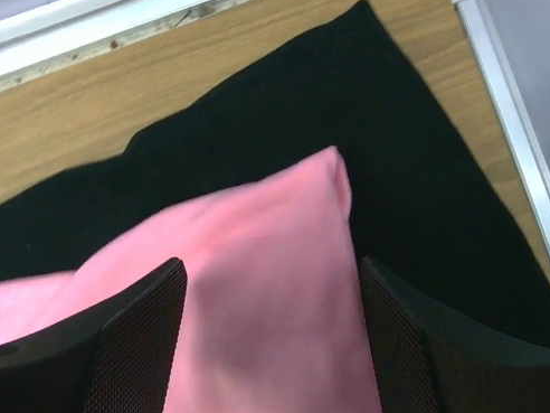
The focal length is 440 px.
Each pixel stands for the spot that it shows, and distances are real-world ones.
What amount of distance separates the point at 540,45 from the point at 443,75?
0.190 ft

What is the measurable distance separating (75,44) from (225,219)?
6.57 inches

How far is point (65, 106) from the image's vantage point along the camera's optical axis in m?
0.237

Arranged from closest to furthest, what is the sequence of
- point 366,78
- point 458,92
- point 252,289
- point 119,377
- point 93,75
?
point 119,377 → point 252,289 → point 366,78 → point 458,92 → point 93,75

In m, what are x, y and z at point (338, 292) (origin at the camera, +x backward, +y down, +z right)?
(-0.150, 0.029, 0.022)

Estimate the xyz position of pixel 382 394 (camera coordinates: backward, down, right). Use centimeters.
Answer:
(-12.0, 5.2, 3.0)

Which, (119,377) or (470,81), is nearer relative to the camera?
(119,377)

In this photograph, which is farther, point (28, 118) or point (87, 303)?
point (28, 118)

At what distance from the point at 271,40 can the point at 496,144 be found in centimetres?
12.5

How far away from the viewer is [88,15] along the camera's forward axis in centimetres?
25.6

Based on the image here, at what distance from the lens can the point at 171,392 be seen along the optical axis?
0.150 m

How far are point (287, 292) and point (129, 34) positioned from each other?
0.188 meters

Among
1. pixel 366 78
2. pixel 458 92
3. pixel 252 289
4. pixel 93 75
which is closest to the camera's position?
pixel 252 289

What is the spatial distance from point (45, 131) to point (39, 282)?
9.3 cm

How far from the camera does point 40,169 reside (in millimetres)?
235

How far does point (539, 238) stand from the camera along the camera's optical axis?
206 millimetres

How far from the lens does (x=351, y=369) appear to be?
5.74 inches

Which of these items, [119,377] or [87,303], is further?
[87,303]

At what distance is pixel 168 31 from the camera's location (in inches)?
9.24

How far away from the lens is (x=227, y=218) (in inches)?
6.36

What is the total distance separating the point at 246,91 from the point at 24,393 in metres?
0.149

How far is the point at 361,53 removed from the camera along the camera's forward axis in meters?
0.181

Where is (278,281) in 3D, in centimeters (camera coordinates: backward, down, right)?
(-15.2, 2.6, 0.1)
